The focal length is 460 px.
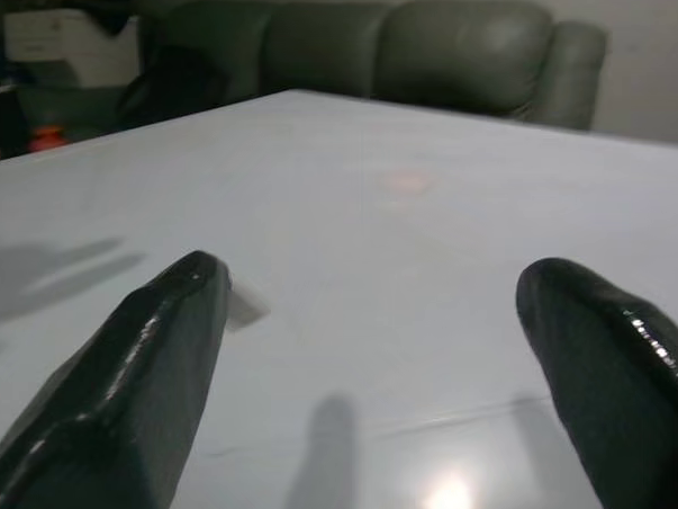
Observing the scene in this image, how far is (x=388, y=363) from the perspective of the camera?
218 mm

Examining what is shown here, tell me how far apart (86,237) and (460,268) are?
0.853ft

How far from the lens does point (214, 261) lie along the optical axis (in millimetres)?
95

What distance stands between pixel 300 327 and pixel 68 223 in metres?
0.216

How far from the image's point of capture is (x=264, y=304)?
10.08 inches

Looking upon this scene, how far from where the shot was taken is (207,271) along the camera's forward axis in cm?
8.9

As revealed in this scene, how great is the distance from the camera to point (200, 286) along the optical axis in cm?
8.3

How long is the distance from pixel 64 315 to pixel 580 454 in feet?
0.815

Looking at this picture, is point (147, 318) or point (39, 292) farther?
point (39, 292)

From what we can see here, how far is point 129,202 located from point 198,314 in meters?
0.340

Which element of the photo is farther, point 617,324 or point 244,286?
point 244,286

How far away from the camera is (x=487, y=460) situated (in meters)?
0.173

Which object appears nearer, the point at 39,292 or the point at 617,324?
the point at 617,324

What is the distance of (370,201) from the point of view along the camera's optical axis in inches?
16.08

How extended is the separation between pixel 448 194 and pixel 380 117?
1.306ft

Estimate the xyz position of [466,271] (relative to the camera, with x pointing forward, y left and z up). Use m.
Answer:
(0.300, -0.083, -0.011)

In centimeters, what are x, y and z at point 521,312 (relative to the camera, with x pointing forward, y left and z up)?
(10.5, -4.2, -1.3)

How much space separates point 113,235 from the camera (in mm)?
325

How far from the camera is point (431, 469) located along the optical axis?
16.9 cm

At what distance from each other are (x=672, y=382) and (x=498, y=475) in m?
0.124

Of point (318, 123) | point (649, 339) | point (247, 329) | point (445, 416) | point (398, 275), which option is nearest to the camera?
point (649, 339)

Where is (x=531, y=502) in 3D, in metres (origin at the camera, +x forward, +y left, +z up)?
(0.158, -0.066, -0.086)

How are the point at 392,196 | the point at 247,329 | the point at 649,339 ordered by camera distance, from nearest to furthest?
1. the point at 649,339
2. the point at 247,329
3. the point at 392,196
